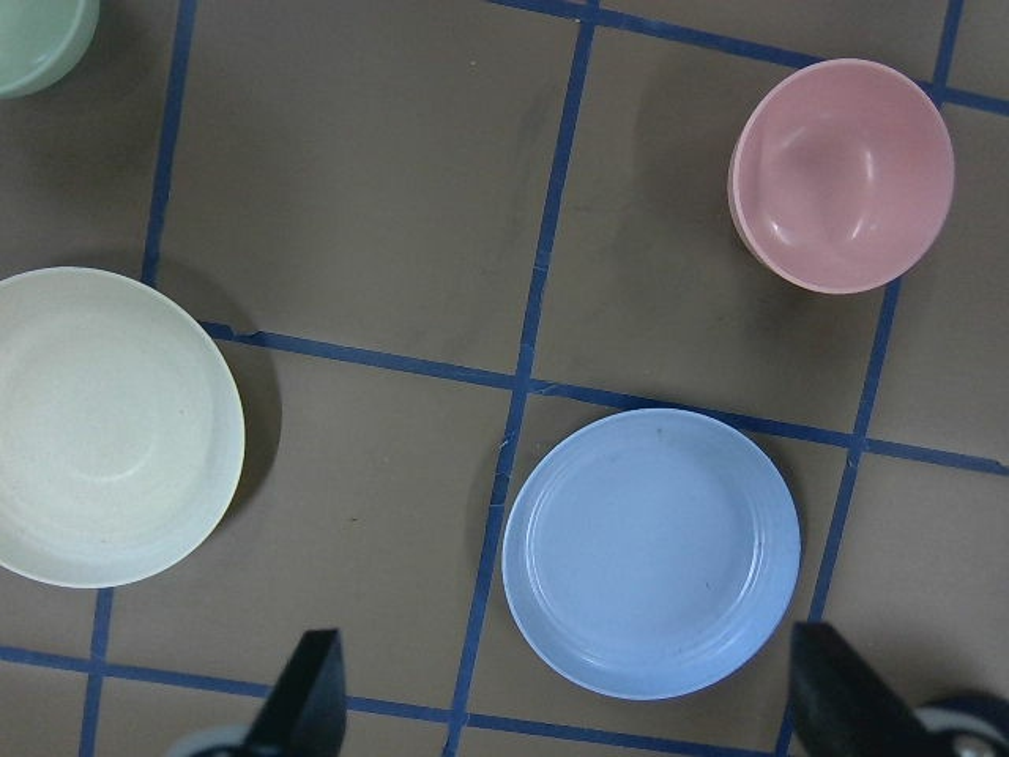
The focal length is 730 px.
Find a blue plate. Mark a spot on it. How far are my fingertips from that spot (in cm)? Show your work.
Where the fingertips would meet: at (561, 642), depth ~ 16.0 cm
Blue plate: at (650, 552), depth ~ 51.0 cm
Forward = object depth - fingertip depth = 51.0 - 16.0 = 35.0 cm
Right of the fingertips ~ 8.7 cm
Down from the fingertips ~ 6.4 cm
Distance = sqrt(forward**2 + right**2 + down**2) = sqrt(35.0**2 + 8.7**2 + 6.4**2) = 36.6 cm
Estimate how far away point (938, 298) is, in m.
0.504
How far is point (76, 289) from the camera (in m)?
0.446
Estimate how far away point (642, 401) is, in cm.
50.0
